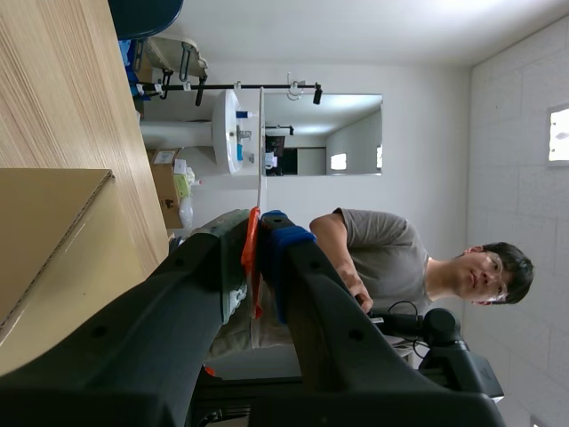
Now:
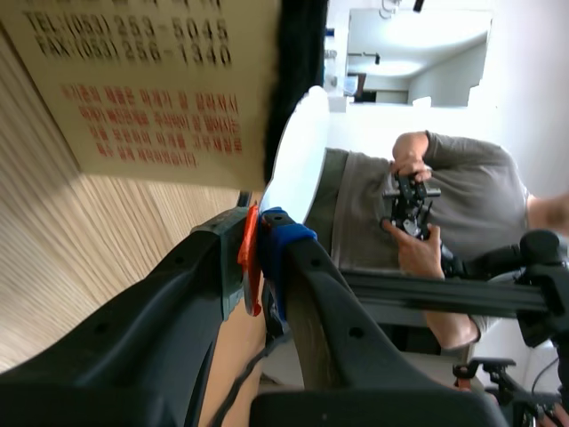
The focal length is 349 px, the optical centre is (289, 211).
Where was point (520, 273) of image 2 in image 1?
[424, 350]
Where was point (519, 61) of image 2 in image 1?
[409, 133]
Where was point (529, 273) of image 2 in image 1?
[432, 354]
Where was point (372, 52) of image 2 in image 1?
[286, 124]
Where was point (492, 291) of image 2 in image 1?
hidden
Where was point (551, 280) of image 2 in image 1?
[449, 361]
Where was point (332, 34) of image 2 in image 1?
[245, 116]
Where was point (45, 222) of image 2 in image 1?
out of view
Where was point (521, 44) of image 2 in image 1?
[408, 119]
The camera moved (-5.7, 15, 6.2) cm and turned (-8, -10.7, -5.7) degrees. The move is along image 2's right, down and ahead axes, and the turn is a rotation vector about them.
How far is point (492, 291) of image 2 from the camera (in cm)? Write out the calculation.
Match in image 1: hidden, so can't triangulate
Depth ≈ 75.3 cm
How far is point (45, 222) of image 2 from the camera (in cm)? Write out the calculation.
Match in image 1: out of view, so can't triangulate
Depth ≈ 15.2 cm
